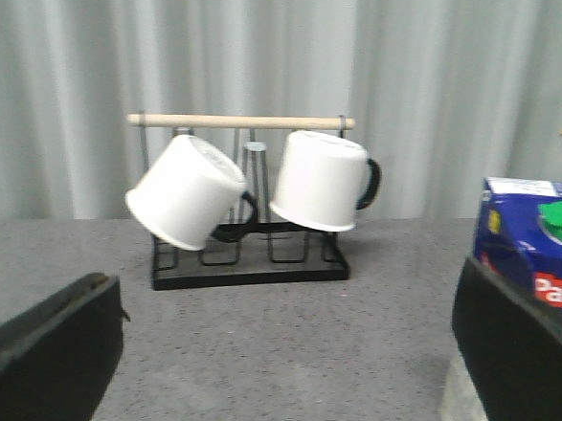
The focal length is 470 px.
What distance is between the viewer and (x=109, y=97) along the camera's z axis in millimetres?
635

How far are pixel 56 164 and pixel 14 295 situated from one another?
22.1 cm

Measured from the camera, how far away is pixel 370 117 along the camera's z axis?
69.3cm

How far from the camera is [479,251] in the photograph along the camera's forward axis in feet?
1.021

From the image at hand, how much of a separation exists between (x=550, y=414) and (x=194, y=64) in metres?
0.632

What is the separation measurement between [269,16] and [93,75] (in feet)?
0.793

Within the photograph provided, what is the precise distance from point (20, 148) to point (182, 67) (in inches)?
9.73

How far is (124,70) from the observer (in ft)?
2.063

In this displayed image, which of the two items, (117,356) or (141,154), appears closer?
(117,356)

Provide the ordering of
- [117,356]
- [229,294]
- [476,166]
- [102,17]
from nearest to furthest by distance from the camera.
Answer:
[117,356]
[229,294]
[102,17]
[476,166]

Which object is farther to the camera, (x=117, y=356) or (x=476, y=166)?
(x=476, y=166)

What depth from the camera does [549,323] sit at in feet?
0.239

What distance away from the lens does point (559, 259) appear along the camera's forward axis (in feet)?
0.806

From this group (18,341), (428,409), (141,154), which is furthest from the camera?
(141,154)

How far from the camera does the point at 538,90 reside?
0.692m

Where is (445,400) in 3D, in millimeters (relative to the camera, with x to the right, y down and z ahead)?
(129, 148, 372)

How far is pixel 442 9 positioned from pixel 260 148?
33.3cm

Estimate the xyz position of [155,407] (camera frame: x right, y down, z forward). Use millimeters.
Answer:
(-98, 154, 379)

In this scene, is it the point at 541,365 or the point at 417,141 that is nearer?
the point at 541,365

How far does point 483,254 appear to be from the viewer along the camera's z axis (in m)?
0.306

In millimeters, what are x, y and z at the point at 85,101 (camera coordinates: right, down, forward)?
(-255, -142, 617)

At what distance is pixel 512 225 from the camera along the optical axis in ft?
0.874

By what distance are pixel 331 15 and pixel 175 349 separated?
0.447 metres
